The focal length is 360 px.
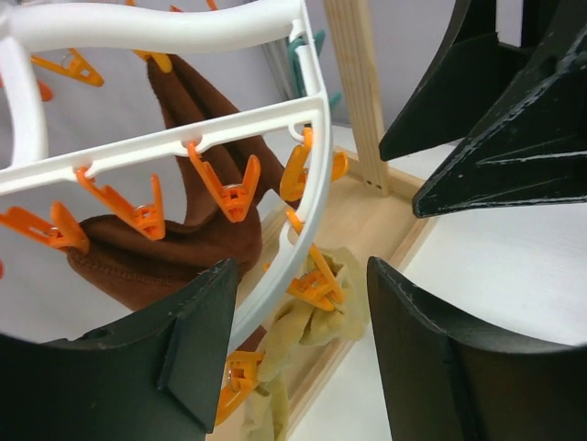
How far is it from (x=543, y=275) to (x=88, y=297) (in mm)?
682

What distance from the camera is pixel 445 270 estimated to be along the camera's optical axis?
539 millimetres

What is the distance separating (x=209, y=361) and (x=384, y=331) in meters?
0.056

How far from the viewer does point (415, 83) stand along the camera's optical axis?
26.20 inches

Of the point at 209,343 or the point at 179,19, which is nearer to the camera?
the point at 209,343

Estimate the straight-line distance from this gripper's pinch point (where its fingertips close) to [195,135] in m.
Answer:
0.091

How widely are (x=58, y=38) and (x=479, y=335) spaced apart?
10.19 inches

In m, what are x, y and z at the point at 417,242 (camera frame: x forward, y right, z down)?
(0.543, 0.181, 0.032)

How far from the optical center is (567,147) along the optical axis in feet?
0.509

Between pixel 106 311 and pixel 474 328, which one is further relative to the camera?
pixel 106 311

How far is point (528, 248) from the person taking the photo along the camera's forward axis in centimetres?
52.3

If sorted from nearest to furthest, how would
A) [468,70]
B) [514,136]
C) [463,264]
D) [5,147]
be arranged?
1. [514,136]
2. [468,70]
3. [5,147]
4. [463,264]

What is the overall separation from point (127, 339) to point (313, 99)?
0.459 ft

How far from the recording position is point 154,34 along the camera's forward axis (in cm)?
22.0

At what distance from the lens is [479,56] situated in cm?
20.5

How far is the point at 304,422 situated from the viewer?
19.10 inches

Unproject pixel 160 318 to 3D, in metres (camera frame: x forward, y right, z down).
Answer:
(0.085, -0.033, 0.023)

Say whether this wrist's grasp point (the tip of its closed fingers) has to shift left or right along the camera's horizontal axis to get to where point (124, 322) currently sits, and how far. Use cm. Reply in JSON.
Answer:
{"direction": "left", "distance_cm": 4.1}

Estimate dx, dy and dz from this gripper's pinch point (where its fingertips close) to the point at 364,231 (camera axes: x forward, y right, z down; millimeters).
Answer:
(449, 110, -3)

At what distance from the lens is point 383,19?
59.2 cm

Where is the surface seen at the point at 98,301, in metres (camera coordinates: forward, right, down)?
(0.579, -0.325, 0.131)

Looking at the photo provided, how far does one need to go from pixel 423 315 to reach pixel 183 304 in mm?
61

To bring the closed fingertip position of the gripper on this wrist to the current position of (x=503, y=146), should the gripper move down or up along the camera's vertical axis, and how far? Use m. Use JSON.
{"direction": "up", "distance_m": 0.052}

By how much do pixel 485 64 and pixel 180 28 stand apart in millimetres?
187

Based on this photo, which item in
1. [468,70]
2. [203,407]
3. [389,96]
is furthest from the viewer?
[389,96]

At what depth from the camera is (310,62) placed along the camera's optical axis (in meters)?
0.188
